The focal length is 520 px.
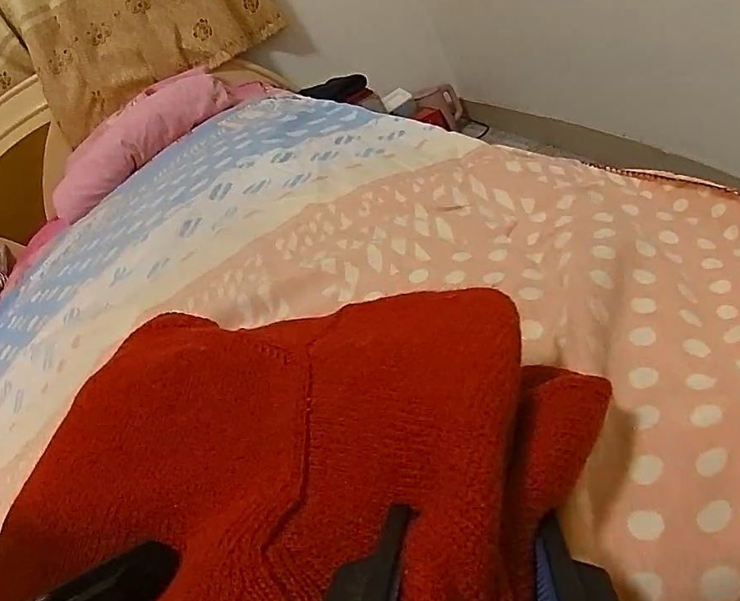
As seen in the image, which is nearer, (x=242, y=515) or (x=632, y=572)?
(x=632, y=572)

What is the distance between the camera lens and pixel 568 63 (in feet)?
4.159

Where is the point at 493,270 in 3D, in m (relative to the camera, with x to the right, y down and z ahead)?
(0.056, -0.014, 0.231)

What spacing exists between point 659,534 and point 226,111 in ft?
4.257

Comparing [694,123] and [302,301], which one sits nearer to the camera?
[302,301]

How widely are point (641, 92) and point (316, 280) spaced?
117.0 centimetres

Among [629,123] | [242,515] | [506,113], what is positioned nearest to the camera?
[242,515]

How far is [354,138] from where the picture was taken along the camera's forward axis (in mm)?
539

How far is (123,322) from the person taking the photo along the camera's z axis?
15.06 inches

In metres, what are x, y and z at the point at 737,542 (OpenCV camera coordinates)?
(0.081, 0.052, 0.084)

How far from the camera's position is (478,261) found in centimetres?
24.3

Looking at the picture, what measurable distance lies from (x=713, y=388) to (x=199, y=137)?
1.087m

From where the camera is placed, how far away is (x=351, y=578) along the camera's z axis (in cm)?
8.4

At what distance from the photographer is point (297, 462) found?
12.7 cm

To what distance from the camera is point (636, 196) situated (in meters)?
0.248

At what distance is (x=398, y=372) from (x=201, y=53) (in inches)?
68.71

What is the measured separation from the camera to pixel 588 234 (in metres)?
0.223

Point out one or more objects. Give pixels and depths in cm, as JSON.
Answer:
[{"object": "red knit garment", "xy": [316, 451], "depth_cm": 12.8}]
